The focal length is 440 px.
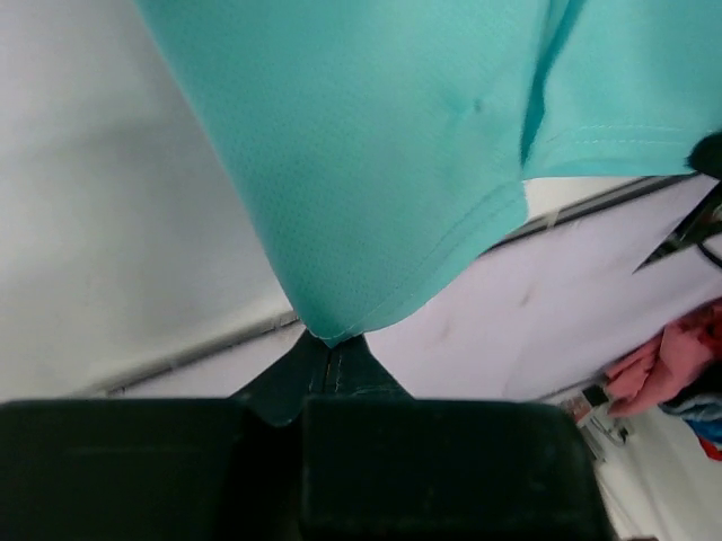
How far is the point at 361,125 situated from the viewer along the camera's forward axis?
116 millimetres

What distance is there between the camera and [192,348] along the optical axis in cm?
20.8

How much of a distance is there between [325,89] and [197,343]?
0.461 ft

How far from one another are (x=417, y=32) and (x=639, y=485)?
291.5cm

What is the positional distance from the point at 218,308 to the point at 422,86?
12.5 centimetres

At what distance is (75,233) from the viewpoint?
0.453 feet

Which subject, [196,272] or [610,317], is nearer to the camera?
[196,272]

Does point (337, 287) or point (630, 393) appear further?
point (630, 393)

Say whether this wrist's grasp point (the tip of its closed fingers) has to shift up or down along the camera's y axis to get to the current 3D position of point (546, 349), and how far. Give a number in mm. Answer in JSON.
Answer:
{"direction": "down", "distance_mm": 58}

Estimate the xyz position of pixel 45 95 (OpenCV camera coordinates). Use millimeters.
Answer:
(-75, -44, 106)

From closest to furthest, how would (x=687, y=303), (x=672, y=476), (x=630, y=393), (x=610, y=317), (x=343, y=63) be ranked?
1. (x=343, y=63)
2. (x=610, y=317)
3. (x=687, y=303)
4. (x=630, y=393)
5. (x=672, y=476)

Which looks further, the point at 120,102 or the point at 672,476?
the point at 672,476

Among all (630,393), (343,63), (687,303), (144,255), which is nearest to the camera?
(343,63)

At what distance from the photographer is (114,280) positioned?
0.16m

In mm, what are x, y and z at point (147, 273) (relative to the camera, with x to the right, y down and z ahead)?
(-75, -1, 162)

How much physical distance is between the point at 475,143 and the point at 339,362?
83mm

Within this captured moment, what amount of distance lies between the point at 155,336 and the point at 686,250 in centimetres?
41.6

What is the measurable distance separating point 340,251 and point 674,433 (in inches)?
110.53

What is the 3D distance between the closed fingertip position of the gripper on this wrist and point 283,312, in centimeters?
7.1

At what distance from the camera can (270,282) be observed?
193mm

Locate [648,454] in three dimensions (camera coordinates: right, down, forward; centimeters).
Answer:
(155.6, 94.8, 230.3)

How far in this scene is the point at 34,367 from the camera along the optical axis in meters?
0.18

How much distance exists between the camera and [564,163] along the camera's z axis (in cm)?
17.3

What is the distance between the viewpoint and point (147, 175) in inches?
5.23

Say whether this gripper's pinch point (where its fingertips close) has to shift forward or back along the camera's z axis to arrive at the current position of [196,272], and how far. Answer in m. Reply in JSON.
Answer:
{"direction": "forward", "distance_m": 0.023}

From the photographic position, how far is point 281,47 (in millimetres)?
103

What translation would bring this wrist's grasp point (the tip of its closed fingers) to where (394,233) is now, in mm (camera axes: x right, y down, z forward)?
(18, -29, -18)
